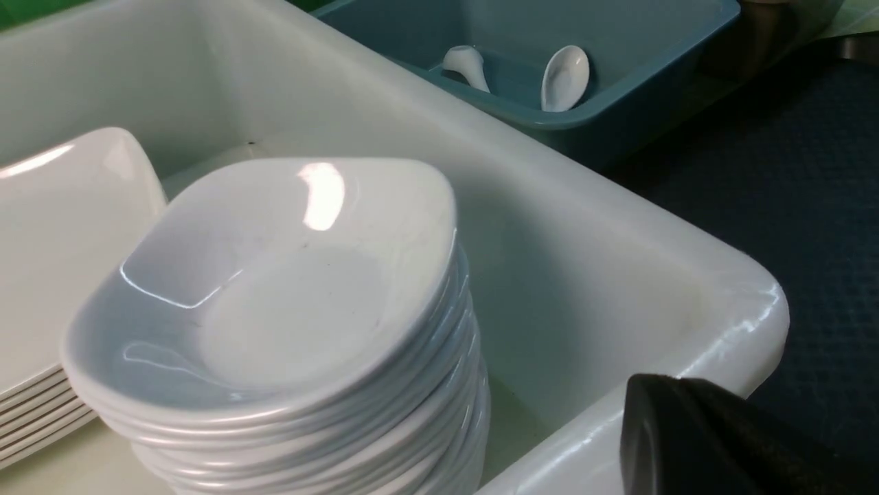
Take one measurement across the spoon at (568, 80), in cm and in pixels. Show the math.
Physical size: about 4.0 cm
Edge pixels: (544, 74), (586, 85)
Size in pixels = sqrt((586 - 544)^2 + (85 - 74)^2) = 43 px
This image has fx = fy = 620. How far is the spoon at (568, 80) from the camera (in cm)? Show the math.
Depth = focal length * physical size / size in pixels = 620 * 4.0 / 43 = 57.7 cm
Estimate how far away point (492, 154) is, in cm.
26.4
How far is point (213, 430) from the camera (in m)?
0.171
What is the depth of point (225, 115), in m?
0.547
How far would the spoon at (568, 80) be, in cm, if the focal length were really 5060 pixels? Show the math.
Depth = focal length * physical size / size in pixels = 5060 * 4.0 / 43 = 470.7 cm
